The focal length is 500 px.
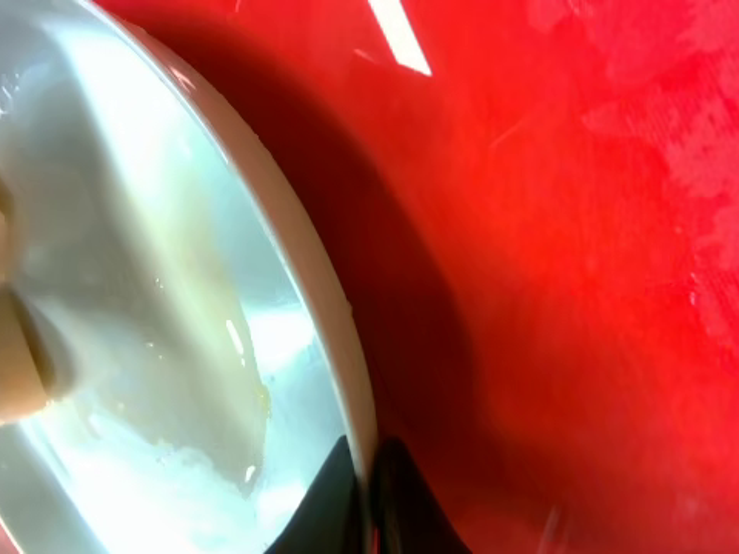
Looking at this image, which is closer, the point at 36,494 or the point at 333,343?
the point at 333,343

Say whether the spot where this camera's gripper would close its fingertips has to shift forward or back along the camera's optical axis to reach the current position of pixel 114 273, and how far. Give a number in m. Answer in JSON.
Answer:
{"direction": "forward", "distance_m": 0.038}

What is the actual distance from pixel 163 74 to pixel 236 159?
22 mm

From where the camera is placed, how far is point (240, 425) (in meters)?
0.123

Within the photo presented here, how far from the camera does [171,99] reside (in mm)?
104

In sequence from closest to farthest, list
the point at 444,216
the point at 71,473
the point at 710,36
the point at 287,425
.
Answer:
1. the point at 710,36
2. the point at 444,216
3. the point at 287,425
4. the point at 71,473

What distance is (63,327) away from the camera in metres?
0.151

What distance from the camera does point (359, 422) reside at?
8.4cm

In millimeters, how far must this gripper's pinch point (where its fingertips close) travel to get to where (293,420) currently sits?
24

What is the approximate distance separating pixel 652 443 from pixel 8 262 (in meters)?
0.177

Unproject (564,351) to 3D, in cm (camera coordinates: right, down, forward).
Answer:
(3.2, 1.2, 8.2)

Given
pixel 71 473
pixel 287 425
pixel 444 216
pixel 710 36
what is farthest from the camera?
pixel 71 473

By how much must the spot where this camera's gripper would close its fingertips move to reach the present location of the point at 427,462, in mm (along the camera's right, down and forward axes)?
(12, 3, 7)

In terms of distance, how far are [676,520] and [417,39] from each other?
8.8cm

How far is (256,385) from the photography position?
117mm

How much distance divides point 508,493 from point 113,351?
0.113m

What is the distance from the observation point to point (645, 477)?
8.0cm

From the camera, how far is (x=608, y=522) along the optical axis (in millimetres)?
85

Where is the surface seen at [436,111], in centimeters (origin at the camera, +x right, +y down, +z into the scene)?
(1.1, -2.7, 8.1)

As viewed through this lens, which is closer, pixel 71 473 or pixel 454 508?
pixel 454 508

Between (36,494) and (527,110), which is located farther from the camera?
(36,494)

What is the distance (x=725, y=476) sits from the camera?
74 millimetres

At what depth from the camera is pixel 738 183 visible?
63 mm

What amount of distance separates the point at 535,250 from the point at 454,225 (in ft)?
0.046

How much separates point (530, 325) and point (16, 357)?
161 millimetres

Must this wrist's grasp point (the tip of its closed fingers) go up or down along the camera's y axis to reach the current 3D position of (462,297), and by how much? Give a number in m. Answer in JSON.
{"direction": "up", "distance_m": 0.031}

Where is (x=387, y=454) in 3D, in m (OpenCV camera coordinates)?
(0.003, 0.029, 0.083)
